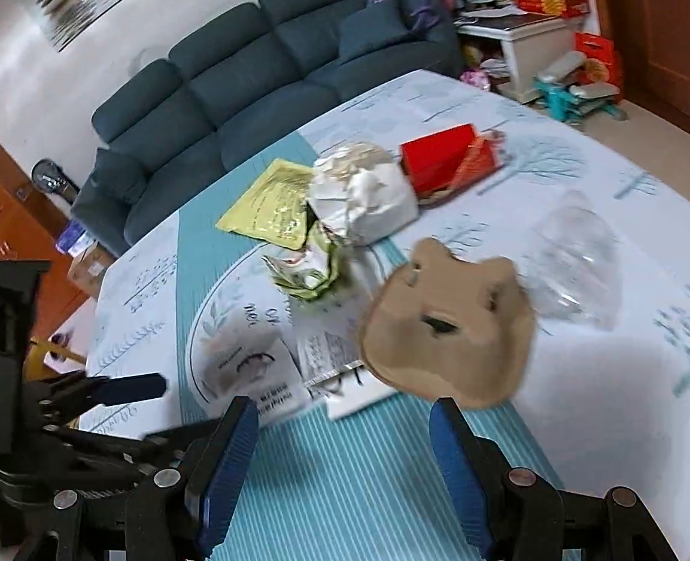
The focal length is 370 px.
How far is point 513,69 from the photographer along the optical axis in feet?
5.567

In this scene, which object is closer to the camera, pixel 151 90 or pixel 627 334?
pixel 627 334

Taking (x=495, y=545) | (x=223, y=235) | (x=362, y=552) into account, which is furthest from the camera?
(x=223, y=235)

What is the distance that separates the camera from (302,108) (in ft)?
6.129

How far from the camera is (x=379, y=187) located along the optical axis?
1.059ft

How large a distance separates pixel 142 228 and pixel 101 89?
132.0 cm

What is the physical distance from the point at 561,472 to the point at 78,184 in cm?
306.8

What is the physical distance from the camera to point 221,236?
19.29 inches

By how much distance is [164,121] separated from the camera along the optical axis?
2075 millimetres

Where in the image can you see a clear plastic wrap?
[578,264]

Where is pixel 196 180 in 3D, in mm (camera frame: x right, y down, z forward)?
(-774, -538, 1774)

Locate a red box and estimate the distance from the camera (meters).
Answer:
[447, 160], 0.343 meters

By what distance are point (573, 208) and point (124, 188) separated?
2266mm

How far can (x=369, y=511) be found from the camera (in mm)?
197

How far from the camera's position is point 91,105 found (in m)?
1.968

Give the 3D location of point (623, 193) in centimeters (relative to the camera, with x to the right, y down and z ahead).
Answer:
(27.2, -9.3, 27.7)

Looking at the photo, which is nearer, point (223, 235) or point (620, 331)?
point (620, 331)

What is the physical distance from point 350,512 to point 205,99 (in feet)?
8.535

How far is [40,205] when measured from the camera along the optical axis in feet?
6.500
